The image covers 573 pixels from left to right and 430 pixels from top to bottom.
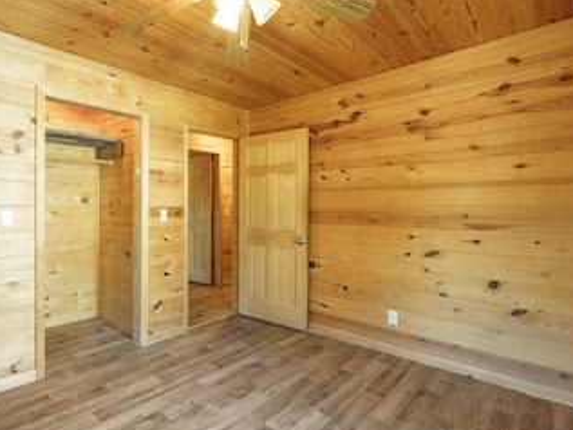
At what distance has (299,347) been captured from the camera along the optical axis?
337cm

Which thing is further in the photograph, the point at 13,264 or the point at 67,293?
the point at 67,293

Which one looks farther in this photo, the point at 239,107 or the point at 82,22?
the point at 239,107

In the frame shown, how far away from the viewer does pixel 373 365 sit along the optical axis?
10.3ft

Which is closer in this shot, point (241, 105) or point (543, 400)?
point (543, 400)

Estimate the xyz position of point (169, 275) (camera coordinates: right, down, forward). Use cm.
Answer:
(-120, 59, 329)

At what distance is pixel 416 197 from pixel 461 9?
1.38 meters

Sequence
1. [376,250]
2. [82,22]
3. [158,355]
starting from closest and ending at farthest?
[82,22] → [158,355] → [376,250]

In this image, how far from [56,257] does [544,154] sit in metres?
4.12

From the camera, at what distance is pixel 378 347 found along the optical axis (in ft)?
11.4

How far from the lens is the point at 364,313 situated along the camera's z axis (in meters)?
3.54

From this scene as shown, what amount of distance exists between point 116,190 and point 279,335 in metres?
2.19

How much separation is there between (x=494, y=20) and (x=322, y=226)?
198 centimetres

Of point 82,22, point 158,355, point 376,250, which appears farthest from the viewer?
point 376,250

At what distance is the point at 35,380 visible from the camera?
7.18 ft

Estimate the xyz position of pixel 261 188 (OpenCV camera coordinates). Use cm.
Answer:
(-38, -29, 398)

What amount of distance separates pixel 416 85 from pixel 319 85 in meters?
0.82

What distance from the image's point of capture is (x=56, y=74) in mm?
2289

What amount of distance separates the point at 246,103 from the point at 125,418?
3211mm

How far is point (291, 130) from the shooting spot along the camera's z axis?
3796 millimetres

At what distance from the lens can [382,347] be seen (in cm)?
346

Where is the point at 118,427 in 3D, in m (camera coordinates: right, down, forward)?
(-0.99, 1.22, 1.89)

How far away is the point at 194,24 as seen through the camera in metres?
2.19
